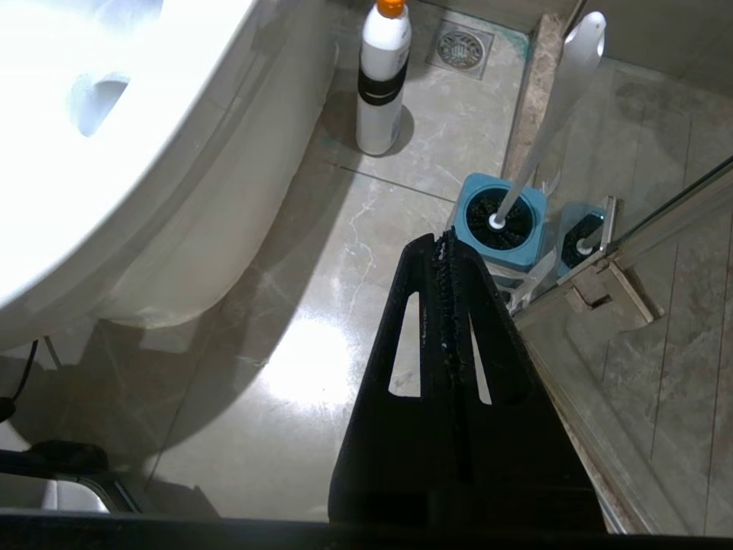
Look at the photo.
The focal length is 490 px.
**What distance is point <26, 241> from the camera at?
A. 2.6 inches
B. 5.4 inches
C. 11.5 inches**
C

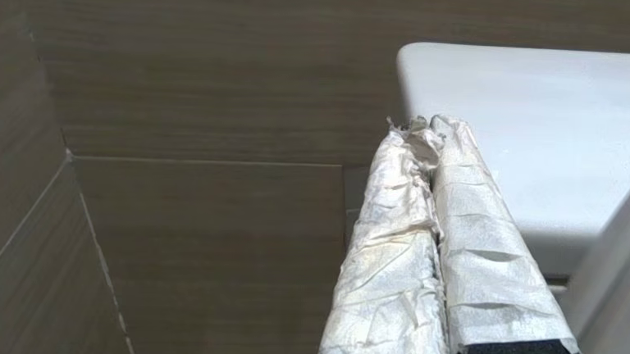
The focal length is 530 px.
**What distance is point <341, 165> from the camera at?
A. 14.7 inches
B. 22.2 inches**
B

